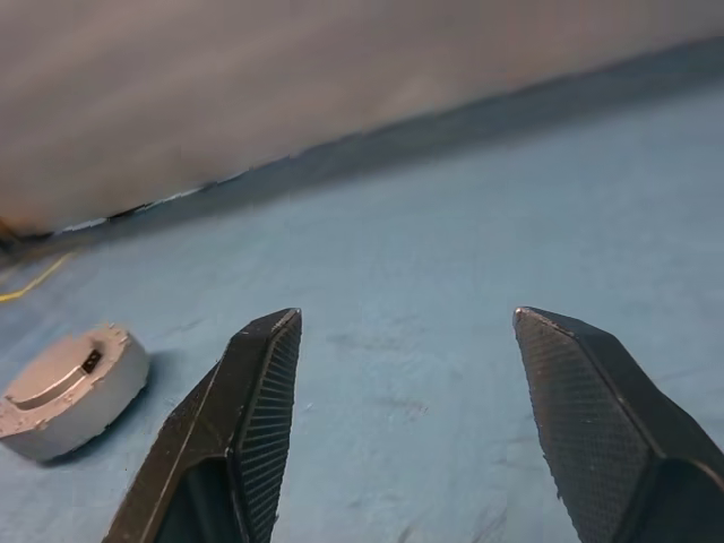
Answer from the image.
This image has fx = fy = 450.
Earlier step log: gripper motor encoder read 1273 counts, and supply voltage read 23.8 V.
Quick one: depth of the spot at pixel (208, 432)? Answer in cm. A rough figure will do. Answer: 6
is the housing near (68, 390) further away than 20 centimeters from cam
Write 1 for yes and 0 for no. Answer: 1
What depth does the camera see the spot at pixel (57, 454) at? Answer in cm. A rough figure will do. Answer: 28
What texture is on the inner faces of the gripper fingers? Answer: The inner faces are covered in fine ridges.
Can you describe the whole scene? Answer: Two dark gripper fingers reach in from the bottom of the view, open above a scuffed blue surface. A round metallic part rests on the left, with a piece of yellow cord beyond it. A blurry brownish-grey backdrop fills the top of the view.
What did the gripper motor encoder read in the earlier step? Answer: The gripper motor encoder read 1273 counts.
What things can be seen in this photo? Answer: A round metallic part, a bit of yellow cord, two dark gripper fingers, a blue surface and a pale brownish-grey backdrop are in view.
